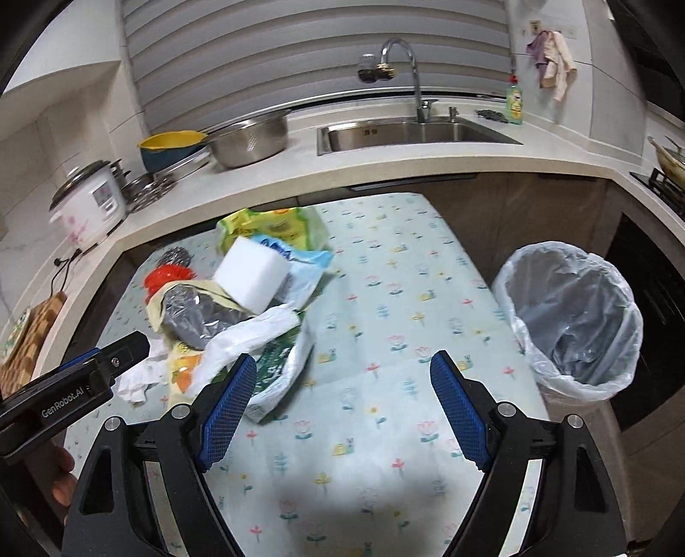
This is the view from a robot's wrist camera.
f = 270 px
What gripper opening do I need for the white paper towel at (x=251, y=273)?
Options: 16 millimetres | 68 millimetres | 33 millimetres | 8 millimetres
68 millimetres
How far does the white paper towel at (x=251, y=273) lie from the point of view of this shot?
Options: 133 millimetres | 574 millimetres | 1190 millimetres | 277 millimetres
277 millimetres
